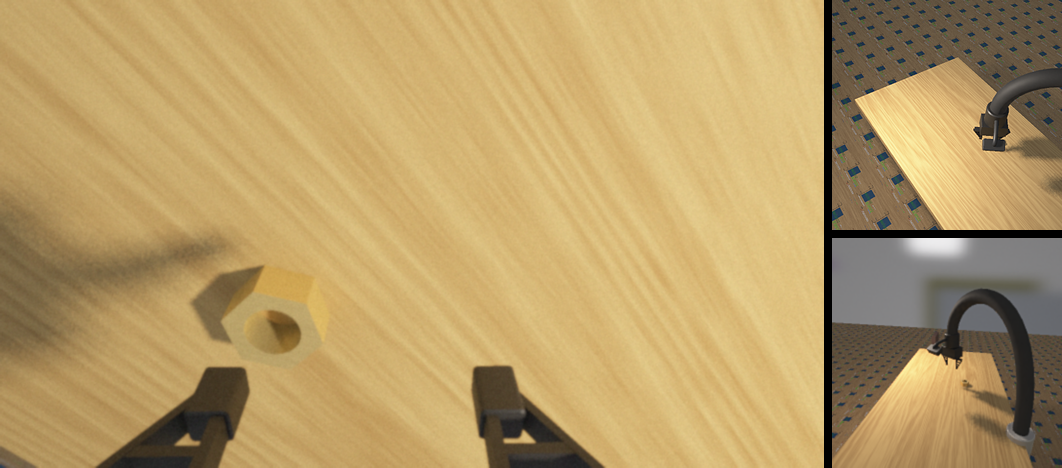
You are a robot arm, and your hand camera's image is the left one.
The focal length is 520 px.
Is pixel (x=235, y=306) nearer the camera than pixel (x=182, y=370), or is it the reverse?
pixel (x=235, y=306)

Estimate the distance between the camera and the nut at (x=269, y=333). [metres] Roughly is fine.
0.24

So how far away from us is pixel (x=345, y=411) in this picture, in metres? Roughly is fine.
0.28

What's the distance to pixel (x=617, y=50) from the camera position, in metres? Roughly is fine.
0.18

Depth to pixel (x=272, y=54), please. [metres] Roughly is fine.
0.19

